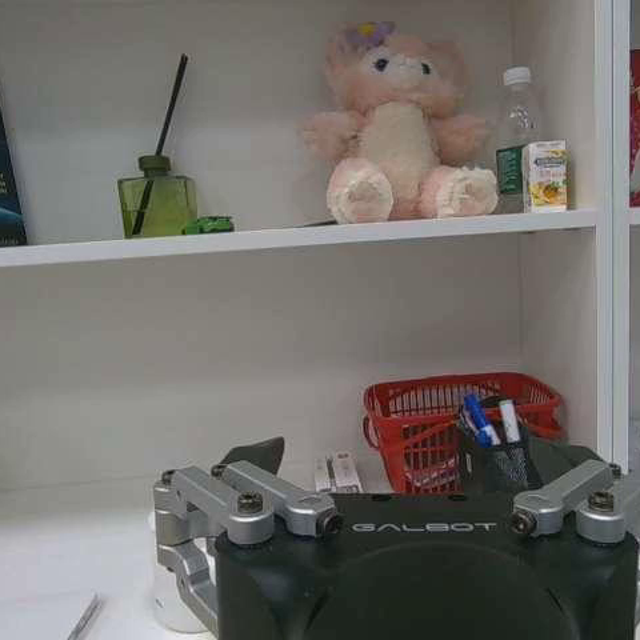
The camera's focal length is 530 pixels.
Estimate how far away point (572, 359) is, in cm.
64.9
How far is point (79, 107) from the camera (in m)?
0.709
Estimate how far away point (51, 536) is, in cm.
63.5
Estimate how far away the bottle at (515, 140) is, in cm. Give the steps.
True size ≈ 5.2 cm
Edge pixels: (496, 140), (539, 140)
Size in the image = 539 - 496 = 43 px
Depth = focal length * true size / size in the image = 530 * 5.2 / 43 = 64.1 cm
